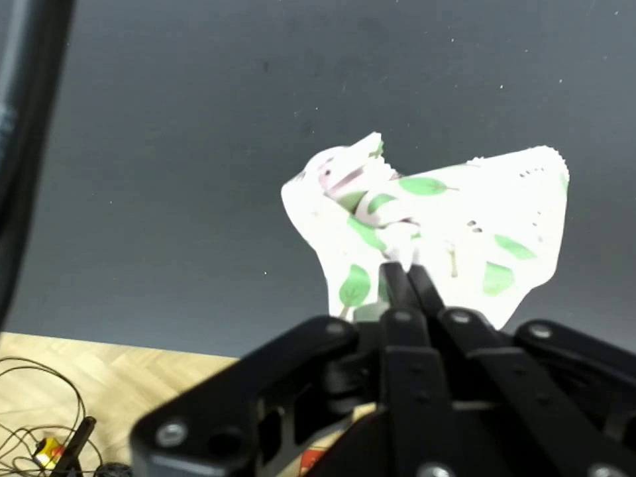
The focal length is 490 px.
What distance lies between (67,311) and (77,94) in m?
0.259

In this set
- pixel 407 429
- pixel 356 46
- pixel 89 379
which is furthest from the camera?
pixel 89 379

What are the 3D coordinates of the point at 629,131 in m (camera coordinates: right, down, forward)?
(0.260, -0.090, 0.408)

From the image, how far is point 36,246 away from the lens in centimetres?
51.2

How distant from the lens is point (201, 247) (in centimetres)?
49.8

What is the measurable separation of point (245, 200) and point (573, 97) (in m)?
0.297

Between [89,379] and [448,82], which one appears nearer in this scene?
[448,82]

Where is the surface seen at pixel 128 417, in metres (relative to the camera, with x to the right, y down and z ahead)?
(-0.695, 0.654, 1.776)

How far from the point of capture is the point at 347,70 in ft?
1.307

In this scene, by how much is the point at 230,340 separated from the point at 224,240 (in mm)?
136

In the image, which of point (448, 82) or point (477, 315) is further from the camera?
point (448, 82)

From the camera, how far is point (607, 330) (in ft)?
1.706

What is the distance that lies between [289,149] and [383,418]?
1.197 feet

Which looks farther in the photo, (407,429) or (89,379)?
(89,379)

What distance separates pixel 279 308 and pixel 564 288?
0.296 m

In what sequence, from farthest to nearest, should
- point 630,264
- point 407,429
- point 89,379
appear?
point 89,379
point 630,264
point 407,429

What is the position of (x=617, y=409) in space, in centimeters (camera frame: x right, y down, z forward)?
(6.4, 3.7, 10.5)

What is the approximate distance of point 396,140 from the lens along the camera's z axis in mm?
425

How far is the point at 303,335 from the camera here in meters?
0.117

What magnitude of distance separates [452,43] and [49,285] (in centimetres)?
48.0

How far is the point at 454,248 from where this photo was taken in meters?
0.179

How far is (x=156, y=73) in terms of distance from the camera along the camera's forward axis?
0.411 metres

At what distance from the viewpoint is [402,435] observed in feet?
0.252
